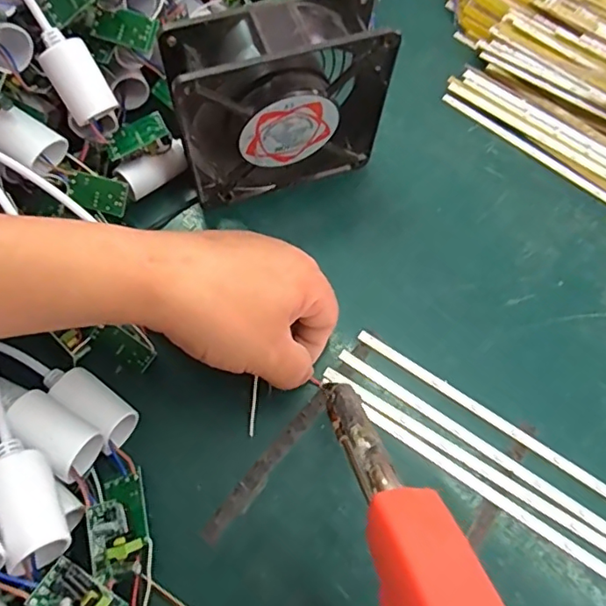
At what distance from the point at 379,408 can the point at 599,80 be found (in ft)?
0.927

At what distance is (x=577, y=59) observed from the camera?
391 millimetres

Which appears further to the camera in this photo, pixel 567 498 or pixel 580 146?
pixel 580 146

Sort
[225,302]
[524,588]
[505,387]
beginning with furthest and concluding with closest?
[505,387] > [524,588] > [225,302]

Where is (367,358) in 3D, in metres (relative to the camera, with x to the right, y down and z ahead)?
(0.038, 0.032, 0.330)

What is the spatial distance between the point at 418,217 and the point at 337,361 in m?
0.114

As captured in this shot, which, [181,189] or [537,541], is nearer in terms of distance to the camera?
[537,541]

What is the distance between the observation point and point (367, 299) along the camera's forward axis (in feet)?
1.122

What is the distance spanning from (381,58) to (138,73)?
6.93 inches

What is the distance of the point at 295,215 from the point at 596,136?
0.224 meters

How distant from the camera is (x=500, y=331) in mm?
339

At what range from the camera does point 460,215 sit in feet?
1.205

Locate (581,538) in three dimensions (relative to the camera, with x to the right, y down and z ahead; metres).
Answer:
(0.147, 0.124, 0.305)

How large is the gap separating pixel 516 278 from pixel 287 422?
0.562 ft

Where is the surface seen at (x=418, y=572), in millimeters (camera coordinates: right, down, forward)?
(36, 84, 179)

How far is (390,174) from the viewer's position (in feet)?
1.234

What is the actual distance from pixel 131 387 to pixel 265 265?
0.411ft

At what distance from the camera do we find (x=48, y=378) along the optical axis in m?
0.300

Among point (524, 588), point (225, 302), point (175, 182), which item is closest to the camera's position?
point (225, 302)

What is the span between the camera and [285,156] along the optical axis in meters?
0.334

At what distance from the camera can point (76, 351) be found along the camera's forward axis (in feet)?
1.025

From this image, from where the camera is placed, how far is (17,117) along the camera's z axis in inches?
12.36

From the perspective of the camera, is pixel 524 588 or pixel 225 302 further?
pixel 524 588
